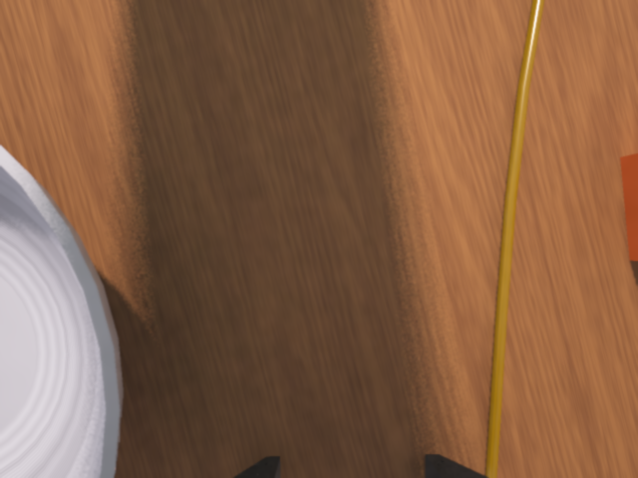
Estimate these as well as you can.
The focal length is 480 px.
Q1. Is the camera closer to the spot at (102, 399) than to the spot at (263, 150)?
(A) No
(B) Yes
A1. B

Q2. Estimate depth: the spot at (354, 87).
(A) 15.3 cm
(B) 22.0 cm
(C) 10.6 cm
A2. A

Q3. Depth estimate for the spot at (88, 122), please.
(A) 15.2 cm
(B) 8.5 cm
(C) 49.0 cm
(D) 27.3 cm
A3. A

